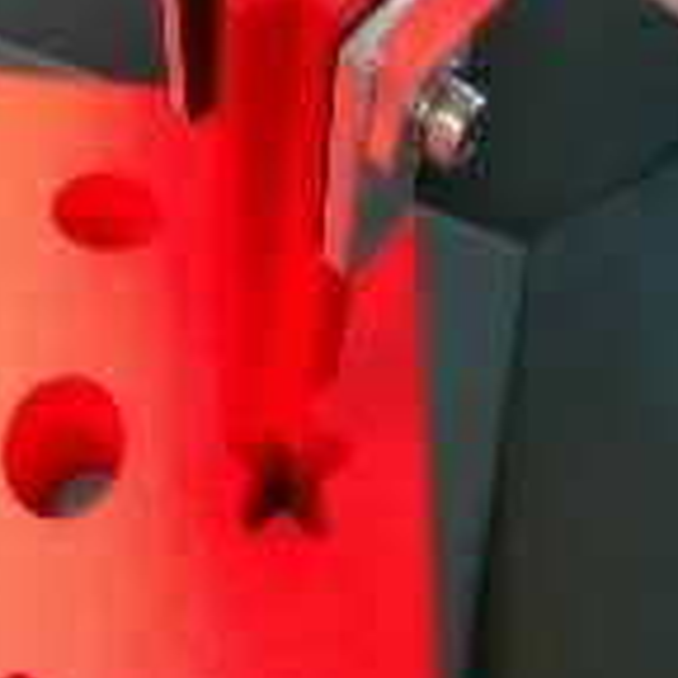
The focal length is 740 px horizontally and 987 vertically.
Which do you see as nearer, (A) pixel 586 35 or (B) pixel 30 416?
(B) pixel 30 416

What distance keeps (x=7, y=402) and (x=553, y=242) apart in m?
0.23

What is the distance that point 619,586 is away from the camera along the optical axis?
0.23 m

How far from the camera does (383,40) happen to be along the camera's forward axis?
0.353 feet

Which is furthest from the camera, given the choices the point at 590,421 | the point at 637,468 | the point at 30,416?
the point at 590,421

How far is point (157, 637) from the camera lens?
0.19m

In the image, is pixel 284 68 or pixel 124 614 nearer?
pixel 284 68

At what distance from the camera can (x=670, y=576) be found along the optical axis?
8.78 inches

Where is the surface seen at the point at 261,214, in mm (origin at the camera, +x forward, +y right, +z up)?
(143, -15, 18)

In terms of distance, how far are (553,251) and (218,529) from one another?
0.591 feet

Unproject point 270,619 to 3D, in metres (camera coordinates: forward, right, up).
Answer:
(0.201, -0.019, -0.057)

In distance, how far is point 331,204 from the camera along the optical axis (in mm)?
127

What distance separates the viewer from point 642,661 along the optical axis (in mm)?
217

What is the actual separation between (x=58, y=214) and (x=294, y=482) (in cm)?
10.9

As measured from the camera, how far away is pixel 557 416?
278 mm

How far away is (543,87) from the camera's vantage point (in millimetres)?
298

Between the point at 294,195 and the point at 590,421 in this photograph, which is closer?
the point at 294,195

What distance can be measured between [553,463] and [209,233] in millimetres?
135

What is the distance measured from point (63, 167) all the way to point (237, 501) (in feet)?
0.38

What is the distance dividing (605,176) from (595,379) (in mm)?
73

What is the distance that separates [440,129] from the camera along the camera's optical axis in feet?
0.35

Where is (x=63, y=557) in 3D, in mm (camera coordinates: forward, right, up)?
(198, -76, -46)

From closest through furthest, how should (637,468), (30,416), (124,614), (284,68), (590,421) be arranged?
1. (284,68)
2. (124,614)
3. (30,416)
4. (637,468)
5. (590,421)
